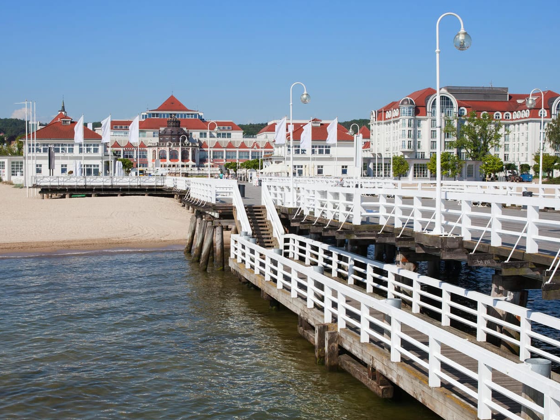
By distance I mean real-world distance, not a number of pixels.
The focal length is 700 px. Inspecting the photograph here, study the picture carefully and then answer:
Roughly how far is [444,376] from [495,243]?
2.94 metres

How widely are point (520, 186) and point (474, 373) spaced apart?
23.0 m

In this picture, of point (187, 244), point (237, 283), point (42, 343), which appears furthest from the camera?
point (187, 244)

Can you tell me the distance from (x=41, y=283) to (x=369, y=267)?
1239cm

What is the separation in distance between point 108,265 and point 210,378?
1551 cm

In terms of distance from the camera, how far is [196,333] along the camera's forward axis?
1659cm

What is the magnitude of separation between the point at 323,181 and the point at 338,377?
113ft

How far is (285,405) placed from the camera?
38.2 feet

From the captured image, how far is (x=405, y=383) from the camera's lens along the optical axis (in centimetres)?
1022

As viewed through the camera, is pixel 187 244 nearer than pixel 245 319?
No

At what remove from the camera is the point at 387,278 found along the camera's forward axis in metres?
15.3

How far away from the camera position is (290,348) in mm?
15154

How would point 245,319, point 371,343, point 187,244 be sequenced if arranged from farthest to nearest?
point 187,244 → point 245,319 → point 371,343

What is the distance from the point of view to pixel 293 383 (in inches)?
501

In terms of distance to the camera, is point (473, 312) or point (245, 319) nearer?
point (473, 312)

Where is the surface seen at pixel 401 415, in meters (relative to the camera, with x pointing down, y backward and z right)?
(3.20, -10.93, 1.89)

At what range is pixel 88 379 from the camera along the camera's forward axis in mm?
12864

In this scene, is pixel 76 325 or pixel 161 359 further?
pixel 76 325

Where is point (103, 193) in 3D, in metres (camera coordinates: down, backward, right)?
(-1.33, -54.95, -14.04)

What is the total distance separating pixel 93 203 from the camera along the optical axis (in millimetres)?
48783

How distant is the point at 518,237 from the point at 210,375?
6223 millimetres

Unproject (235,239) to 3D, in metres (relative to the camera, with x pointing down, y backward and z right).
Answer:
(0.98, -23.32, -1.49)

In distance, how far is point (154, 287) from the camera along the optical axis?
888 inches
